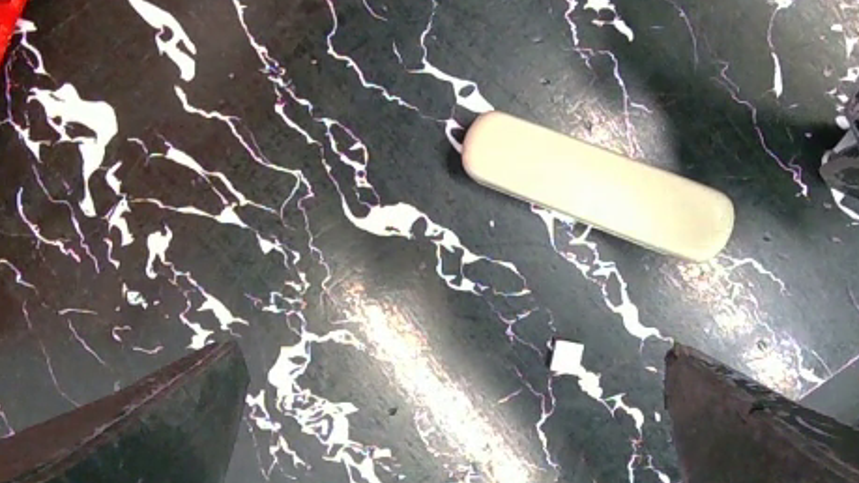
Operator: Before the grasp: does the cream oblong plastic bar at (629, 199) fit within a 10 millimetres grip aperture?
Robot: no
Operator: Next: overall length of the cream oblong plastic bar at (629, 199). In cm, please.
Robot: 10.4 centimetres
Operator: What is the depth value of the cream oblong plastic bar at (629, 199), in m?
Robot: 0.267 metres
